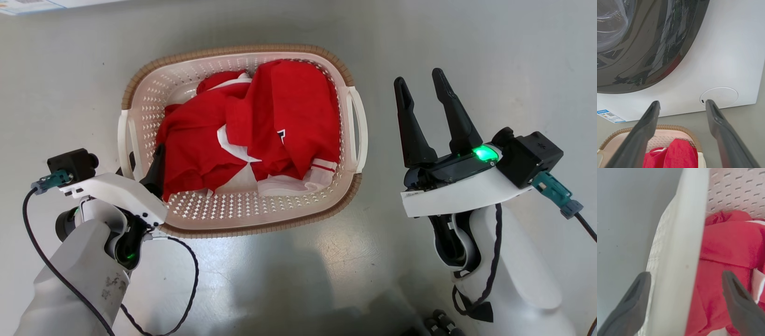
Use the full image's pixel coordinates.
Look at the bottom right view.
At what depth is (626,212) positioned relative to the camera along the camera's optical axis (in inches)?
8.75

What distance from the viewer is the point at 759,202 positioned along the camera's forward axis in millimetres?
185

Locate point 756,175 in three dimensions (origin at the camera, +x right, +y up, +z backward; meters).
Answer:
(0.065, 0.066, -0.154)

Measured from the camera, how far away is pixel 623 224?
0.220 m

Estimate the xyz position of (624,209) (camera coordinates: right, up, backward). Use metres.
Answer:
(-0.068, 0.051, -0.223)

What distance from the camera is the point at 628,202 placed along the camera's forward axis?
225 mm

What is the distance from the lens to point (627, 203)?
0.224m

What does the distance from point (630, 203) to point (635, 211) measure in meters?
0.011

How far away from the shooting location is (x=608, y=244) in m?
0.214

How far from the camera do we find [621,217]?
0.221m

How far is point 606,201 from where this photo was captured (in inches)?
8.84

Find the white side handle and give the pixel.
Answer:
[679,233]
